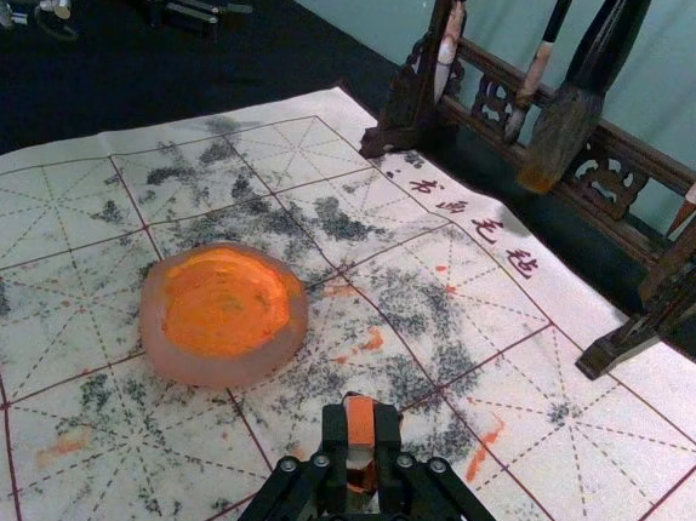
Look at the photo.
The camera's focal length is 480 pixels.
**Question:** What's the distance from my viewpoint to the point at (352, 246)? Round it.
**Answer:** about 34 cm

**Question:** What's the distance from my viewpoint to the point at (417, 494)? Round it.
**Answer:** about 12 cm

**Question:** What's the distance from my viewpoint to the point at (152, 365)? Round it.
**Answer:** about 25 cm

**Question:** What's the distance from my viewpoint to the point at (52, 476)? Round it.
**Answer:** about 21 cm

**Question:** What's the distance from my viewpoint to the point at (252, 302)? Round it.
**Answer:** about 27 cm

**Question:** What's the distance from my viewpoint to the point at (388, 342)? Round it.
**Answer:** about 28 cm

